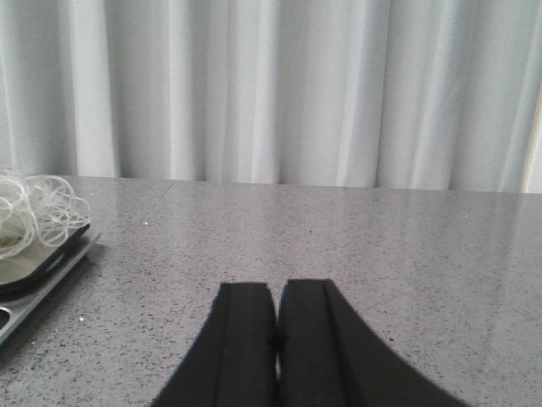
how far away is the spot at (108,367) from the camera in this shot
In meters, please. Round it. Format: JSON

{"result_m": 0.28}

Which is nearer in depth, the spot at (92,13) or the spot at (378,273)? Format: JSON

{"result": "spot at (378,273)"}

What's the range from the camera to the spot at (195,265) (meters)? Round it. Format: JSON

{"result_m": 0.43}

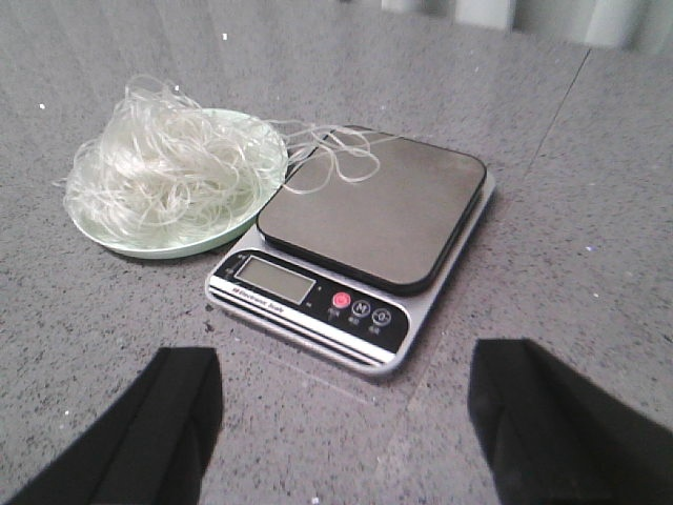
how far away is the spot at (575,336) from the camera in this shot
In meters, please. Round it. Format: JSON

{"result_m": 0.34}

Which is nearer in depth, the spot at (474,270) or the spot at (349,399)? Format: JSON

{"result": "spot at (349,399)"}

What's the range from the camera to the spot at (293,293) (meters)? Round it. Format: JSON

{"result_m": 0.35}

